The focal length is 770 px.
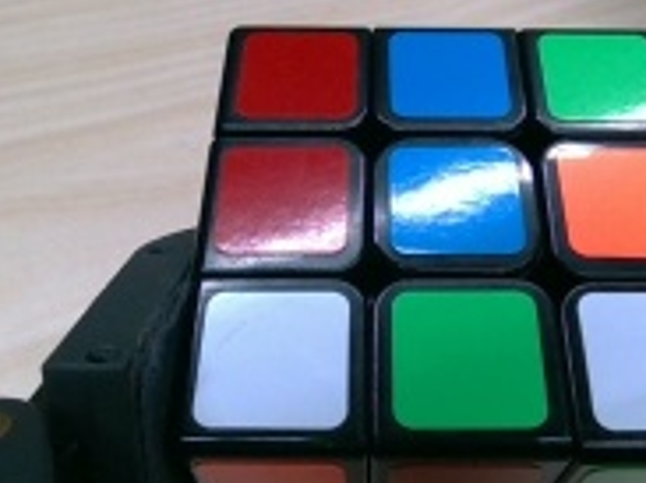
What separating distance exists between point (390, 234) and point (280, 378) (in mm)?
19

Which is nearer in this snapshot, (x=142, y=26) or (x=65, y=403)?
(x=65, y=403)

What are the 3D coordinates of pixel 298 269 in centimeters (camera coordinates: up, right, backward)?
(-0.3, -0.2, -7.8)

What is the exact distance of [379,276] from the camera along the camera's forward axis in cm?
7.9

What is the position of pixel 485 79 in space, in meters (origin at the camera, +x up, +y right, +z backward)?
(0.019, 0.019, -0.089)

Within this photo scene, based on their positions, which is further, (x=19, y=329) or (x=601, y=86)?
(x=19, y=329)

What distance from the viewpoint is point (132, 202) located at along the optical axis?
205mm

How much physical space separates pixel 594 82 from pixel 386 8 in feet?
0.56

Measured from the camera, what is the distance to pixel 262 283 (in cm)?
7.8

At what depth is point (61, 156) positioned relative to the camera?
0.22m

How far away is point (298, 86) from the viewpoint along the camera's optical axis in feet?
0.29

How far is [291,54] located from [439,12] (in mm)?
167

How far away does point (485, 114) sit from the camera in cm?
8.6

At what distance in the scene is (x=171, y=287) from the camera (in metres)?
0.08

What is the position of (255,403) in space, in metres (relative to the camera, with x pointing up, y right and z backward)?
(-0.015, -0.006, -0.072)

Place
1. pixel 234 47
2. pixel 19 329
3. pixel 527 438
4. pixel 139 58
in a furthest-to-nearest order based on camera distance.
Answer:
pixel 139 58
pixel 19 329
pixel 234 47
pixel 527 438

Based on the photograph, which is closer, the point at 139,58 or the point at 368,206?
the point at 368,206

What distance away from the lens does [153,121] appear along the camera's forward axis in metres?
0.22

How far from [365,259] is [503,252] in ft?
0.05

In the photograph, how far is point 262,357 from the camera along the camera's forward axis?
7.4cm

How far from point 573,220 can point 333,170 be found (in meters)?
0.03

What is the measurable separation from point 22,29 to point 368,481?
22.0cm

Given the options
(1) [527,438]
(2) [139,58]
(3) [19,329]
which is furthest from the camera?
(2) [139,58]
